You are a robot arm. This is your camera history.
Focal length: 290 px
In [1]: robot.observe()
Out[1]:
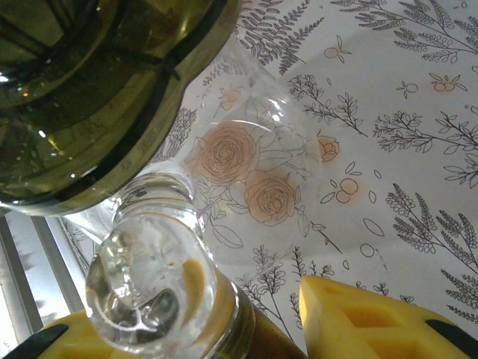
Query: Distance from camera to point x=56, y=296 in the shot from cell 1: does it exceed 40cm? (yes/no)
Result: no
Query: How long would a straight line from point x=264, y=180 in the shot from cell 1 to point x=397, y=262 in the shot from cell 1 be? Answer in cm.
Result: 7.6
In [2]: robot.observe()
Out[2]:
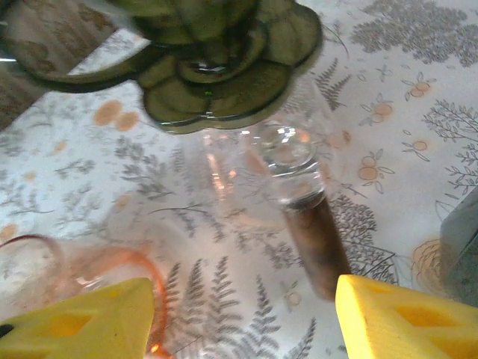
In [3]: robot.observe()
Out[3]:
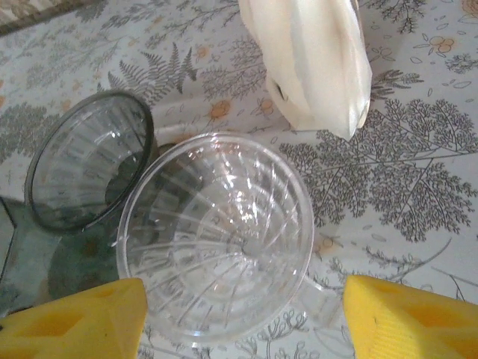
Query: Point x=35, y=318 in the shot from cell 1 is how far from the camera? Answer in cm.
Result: 18.3
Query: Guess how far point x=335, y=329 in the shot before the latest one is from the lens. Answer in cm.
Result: 16.9
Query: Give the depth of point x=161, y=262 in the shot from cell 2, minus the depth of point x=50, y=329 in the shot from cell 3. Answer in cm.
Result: 15.4
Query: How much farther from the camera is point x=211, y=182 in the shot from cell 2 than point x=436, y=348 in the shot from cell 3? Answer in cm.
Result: 19.5
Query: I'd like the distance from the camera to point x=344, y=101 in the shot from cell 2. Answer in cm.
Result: 25.0
